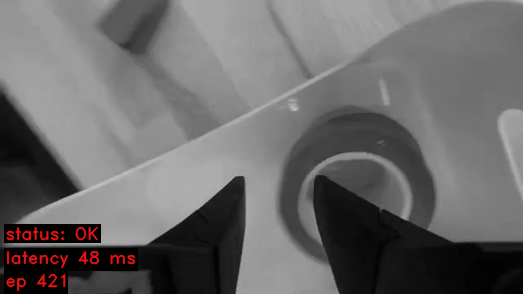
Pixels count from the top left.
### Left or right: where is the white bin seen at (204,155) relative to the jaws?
Left, no doubt.

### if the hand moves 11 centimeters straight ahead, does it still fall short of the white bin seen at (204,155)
no

